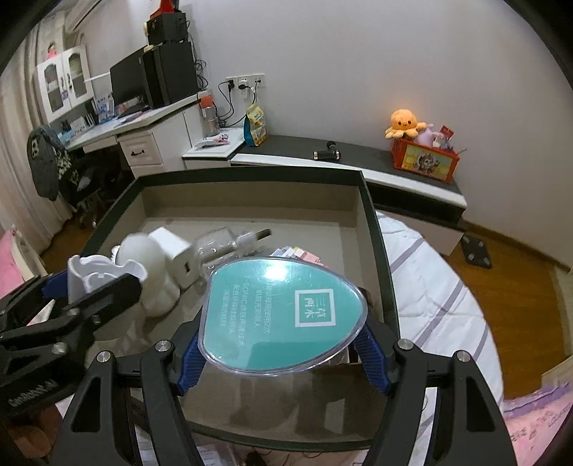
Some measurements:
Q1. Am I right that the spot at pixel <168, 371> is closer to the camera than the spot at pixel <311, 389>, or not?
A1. Yep.

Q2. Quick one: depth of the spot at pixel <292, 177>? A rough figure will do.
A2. 23 cm.

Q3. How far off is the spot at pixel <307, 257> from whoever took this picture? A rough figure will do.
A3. 18 cm.

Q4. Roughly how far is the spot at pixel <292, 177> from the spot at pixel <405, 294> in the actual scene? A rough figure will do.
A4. 16 cm.

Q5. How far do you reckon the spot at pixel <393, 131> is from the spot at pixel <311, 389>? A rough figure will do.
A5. 109 cm.

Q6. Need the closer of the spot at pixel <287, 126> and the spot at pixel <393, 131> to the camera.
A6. The spot at pixel <393, 131>.

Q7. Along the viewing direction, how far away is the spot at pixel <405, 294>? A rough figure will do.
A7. 18 cm.

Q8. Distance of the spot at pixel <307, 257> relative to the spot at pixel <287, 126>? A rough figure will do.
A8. 120 cm.

